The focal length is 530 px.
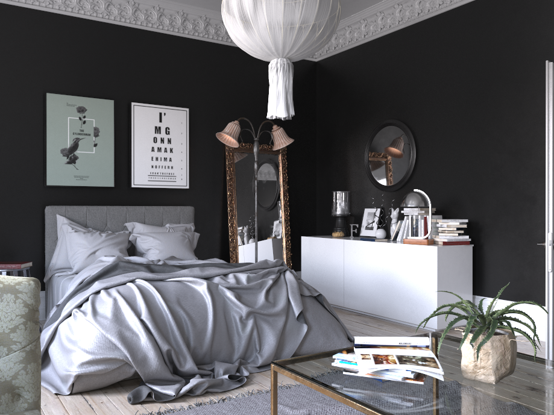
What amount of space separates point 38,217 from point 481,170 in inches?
195

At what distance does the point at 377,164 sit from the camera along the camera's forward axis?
7.02 m

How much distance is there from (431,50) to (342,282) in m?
2.98

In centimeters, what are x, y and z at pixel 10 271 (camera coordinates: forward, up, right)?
(561, -67, -278)

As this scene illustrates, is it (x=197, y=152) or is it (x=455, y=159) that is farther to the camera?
(x=197, y=152)

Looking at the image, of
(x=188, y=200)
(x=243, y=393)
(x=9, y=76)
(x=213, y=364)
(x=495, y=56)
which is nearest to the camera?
(x=243, y=393)

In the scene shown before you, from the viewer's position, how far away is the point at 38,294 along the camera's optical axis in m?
2.42

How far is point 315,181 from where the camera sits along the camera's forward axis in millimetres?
8188

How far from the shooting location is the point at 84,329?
383 centimetres

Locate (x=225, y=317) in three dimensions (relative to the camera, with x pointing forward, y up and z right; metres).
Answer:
(4.26, -0.88, -0.41)

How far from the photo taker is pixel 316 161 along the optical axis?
26.9 ft

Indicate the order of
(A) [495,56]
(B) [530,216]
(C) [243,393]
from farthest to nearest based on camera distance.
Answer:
(A) [495,56]
(B) [530,216]
(C) [243,393]

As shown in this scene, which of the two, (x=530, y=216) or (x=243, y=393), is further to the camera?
(x=530, y=216)

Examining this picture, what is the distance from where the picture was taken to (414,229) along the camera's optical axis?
19.7ft

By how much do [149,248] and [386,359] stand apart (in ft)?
14.4

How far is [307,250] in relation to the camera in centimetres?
727

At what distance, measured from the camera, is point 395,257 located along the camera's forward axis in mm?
5854

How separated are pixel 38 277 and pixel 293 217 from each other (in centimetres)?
354

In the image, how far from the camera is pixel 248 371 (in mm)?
4095

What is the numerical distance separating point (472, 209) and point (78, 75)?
188 inches

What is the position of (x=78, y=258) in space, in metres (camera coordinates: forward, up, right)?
(5.63, -0.54, -2.08)

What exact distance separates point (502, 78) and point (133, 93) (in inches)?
169

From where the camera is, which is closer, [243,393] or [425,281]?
[243,393]
